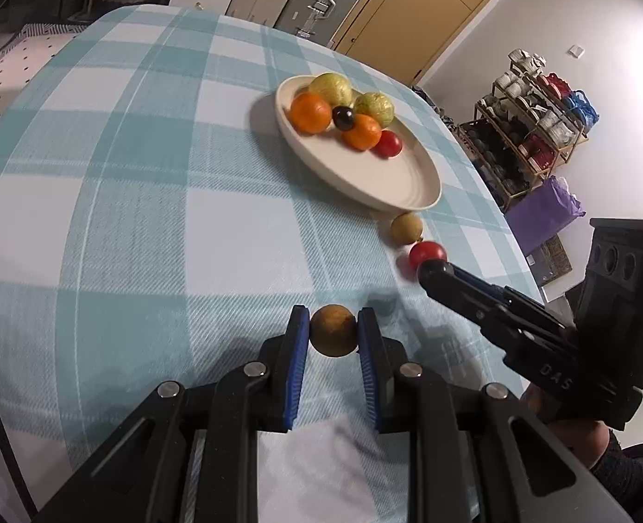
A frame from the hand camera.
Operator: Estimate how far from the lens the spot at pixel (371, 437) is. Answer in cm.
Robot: 14
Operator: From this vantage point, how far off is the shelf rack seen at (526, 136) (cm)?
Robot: 122
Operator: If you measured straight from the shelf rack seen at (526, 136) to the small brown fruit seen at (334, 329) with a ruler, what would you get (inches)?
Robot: 70
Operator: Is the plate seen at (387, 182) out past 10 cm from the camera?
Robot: yes
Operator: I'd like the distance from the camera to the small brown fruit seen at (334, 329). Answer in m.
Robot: 0.12
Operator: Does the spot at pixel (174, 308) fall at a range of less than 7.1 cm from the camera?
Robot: no
